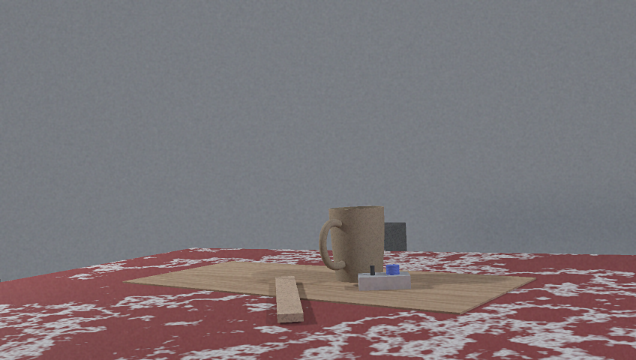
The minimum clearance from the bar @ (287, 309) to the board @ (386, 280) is 2.9 inches.
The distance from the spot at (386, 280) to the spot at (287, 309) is 6.8 inches.
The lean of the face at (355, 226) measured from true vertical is 2 degrees.
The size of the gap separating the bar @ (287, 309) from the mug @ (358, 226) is 1.7 inches.
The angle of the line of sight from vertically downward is 90 degrees.
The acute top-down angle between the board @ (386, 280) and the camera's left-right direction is 2 degrees.
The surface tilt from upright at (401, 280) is 0 degrees.
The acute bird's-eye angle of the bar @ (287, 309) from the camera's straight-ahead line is 4 degrees.
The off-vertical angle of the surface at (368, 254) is 4 degrees.
